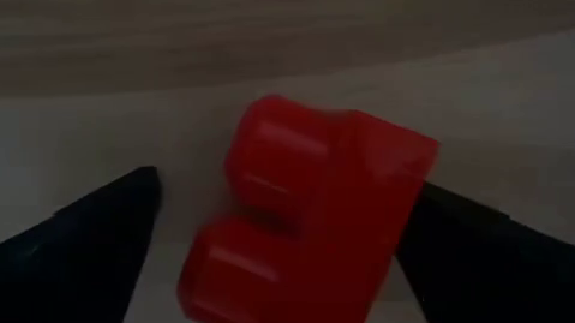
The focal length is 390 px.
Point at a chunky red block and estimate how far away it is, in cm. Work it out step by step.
Pixel: (328, 168)
Edges: (241, 202), (389, 259)
Size in pixels = √((389 - 241)² + (259 - 202)²) = 159 px
Real size ≈ 3.4 cm
Distance = focal length · real size / size in pixels = 390 · 3.4 / 159 = 8.3 cm
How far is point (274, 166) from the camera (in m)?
0.09
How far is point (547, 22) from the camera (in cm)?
10.5
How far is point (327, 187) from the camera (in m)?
0.08
